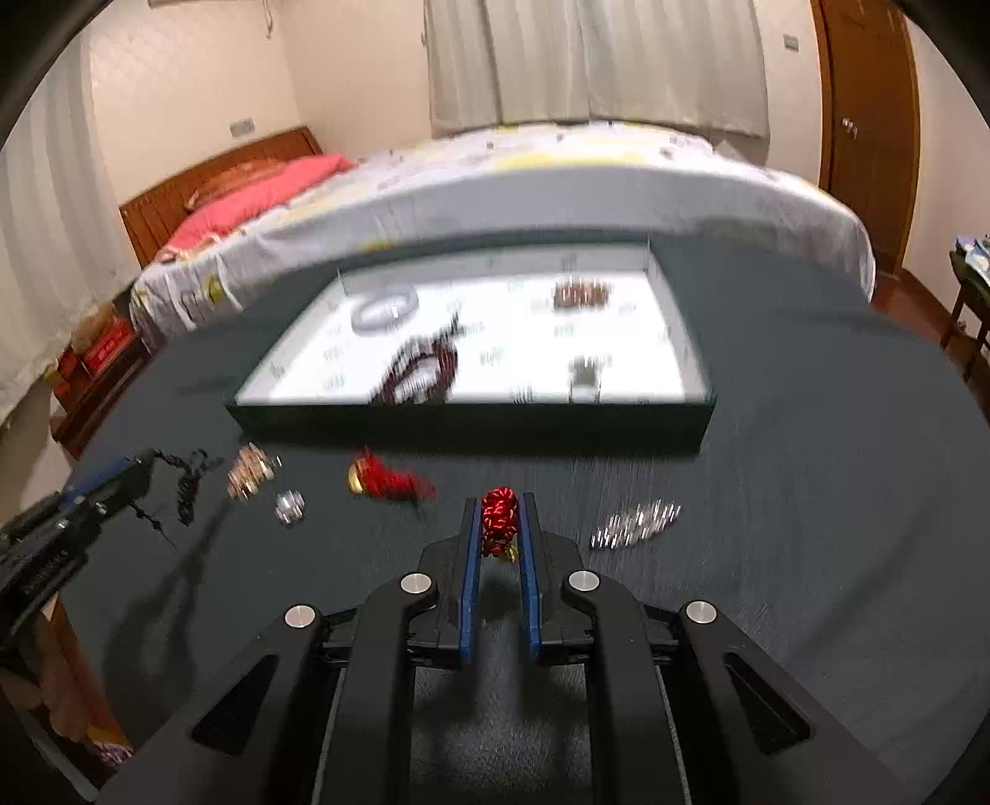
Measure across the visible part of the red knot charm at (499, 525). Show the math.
Physical size ≈ 2.5 cm
Edges: (499, 487), (499, 558)
Apparent size = 558 − 487 = 71 px
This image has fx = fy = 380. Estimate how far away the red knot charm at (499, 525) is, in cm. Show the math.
Depth = focal length × physical size ÷ apparent size = 380 × 2.5 ÷ 71 = 13.4 cm
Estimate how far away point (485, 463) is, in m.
0.206
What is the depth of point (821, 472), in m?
0.157
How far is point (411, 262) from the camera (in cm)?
36.0
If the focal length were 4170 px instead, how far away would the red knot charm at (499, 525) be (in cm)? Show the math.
Depth = focal length × physical size ÷ apparent size = 4170 × 2.5 ÷ 71 = 146.8 cm
